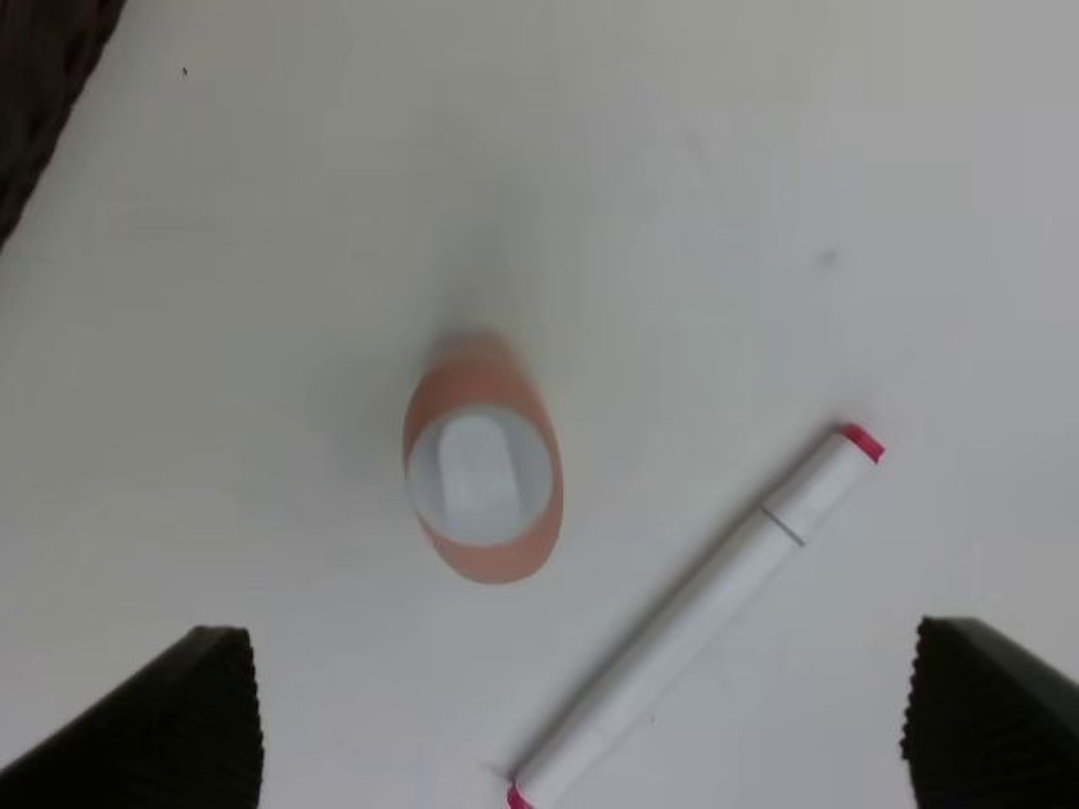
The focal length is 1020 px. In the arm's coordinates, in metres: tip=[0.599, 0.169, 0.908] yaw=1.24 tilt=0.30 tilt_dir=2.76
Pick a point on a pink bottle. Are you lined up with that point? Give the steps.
Pink bottle: at (484, 459)
Spot straight below the gripper: (548, 456)
Offset right in the picture ≈ -0.013 m
Offset up in the picture ≈ 0.017 m
Picture right, in the arm's axes = (cos(yaw), sin(yaw)) = (cos(1.24), sin(1.24)) = (0.325, 0.946)
Picture up, in the arm's axes = (-sin(yaw), cos(yaw)) = (-0.946, 0.325)
Move = offset right × picture right + offset up × picture up = -0.013 × (0.325, 0.946) + 0.017 × (-0.946, 0.325) = (-0.020, -0.007) m
New position = tip + move = (0.599, 0.169) + (-0.020, -0.007) = (0.579, 0.162) m
Distance to move = √((-0.020)² + (-0.007)²) = 0.021 m
Lined up (within 0.02 m)? 0.021 ≥ 0.02, so no
